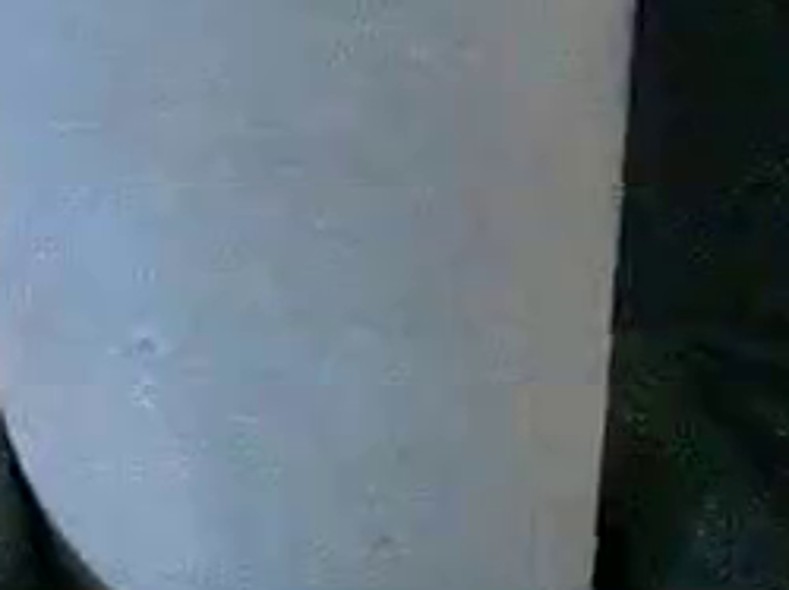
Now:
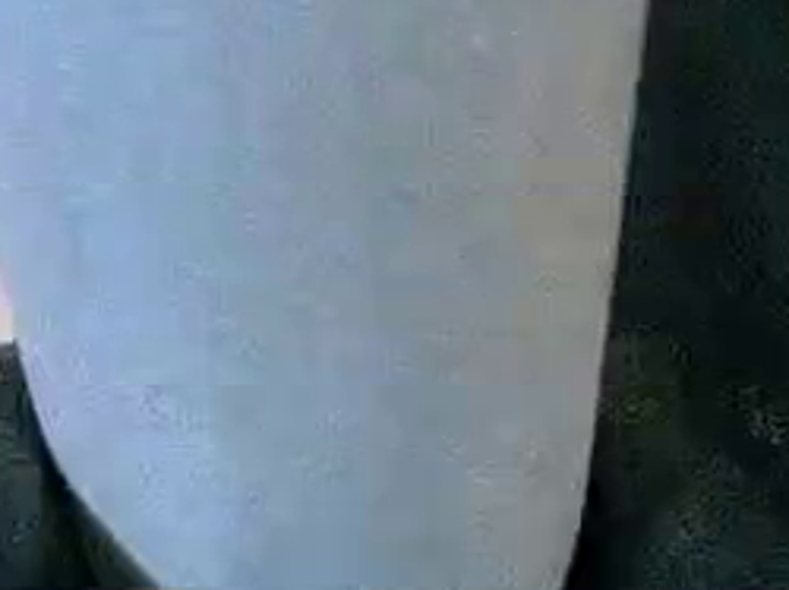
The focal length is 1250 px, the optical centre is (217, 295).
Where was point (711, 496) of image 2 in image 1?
on the gripper
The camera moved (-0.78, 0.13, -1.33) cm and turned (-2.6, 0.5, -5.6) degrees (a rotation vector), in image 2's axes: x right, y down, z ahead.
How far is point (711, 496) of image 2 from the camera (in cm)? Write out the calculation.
In image 1: it moves with the camera, so can't triangulate
Depth ~ 8.4 cm
